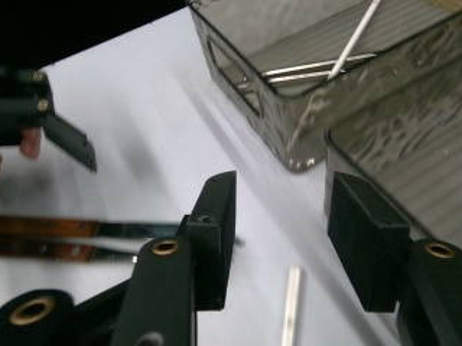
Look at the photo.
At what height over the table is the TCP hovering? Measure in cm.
9.7 cm
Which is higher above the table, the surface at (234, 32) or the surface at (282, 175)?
The surface at (234, 32)
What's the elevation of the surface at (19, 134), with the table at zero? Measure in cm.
6.9 cm
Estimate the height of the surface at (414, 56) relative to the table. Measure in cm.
6.0 cm
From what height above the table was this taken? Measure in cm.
19.3 cm
